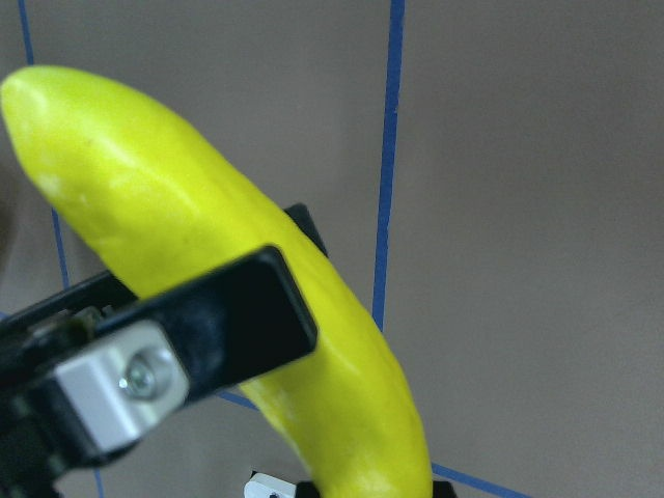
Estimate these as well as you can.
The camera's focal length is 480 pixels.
(1) Does the camera see the spot at pixel x=554, y=450 at a greater distance than the spot at pixel x=644, y=333? Answer yes or no.
Solution: yes
(2) please estimate depth for the spot at pixel x=408, y=477
Measure in meters.
Solution: 0.117 metres
(3) How much deeper does the spot at pixel x=249, y=131 sit in the image than the spot at pixel x=379, y=87? Measure in meters.
Solution: 0.059 metres
(4) Which is the more faraway one, the spot at pixel x=160, y=303 or the spot at pixel x=605, y=282?
Solution: the spot at pixel x=605, y=282
